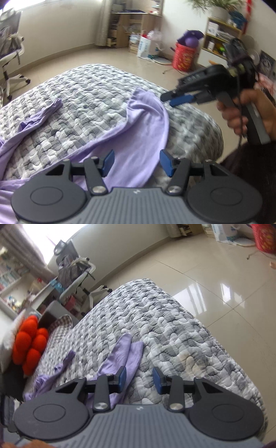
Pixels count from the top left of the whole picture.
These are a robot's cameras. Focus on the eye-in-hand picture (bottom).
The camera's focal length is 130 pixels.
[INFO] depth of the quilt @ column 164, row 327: 0.208m.
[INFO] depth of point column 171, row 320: 0.211m.
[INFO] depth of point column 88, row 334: 0.330m.
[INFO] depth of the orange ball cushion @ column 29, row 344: 0.603m.
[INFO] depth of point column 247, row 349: 0.401m.
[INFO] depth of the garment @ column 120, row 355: 0.203m.
